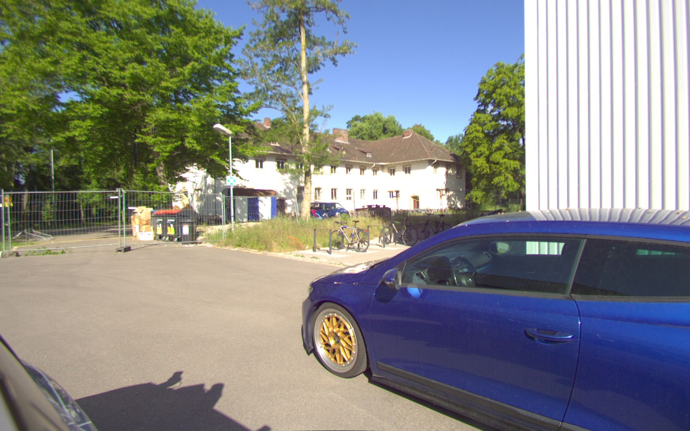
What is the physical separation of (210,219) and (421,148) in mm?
30309

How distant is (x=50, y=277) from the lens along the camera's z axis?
8.14m

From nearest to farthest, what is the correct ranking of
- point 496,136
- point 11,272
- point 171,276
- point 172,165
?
1. point 171,276
2. point 11,272
3. point 172,165
4. point 496,136

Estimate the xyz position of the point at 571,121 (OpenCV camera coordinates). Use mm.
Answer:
(3818, -1482, 5904)

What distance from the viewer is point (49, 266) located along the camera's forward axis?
10.1 meters

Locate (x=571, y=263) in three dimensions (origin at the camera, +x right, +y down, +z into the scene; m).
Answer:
(1.28, 0.26, 1.97)

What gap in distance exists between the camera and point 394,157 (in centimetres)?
5339

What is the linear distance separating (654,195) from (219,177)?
17.6 m

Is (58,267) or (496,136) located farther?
(496,136)

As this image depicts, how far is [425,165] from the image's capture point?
48152 millimetres

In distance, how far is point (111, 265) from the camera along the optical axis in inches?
389

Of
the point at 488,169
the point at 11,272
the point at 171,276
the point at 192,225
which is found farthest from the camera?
the point at 488,169

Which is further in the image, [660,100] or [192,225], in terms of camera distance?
[192,225]

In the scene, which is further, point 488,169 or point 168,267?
point 488,169

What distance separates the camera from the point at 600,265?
1867 mm

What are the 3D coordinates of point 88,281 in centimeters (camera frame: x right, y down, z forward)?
(-526, 138, 752)

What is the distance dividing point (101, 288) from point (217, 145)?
1465 centimetres

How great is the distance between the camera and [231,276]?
8.23 metres

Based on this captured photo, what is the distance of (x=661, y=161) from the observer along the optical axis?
5082 mm

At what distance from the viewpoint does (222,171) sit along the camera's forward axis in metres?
19.3

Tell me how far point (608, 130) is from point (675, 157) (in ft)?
2.94

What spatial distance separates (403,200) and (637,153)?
45.9 m

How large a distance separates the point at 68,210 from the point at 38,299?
283 ft
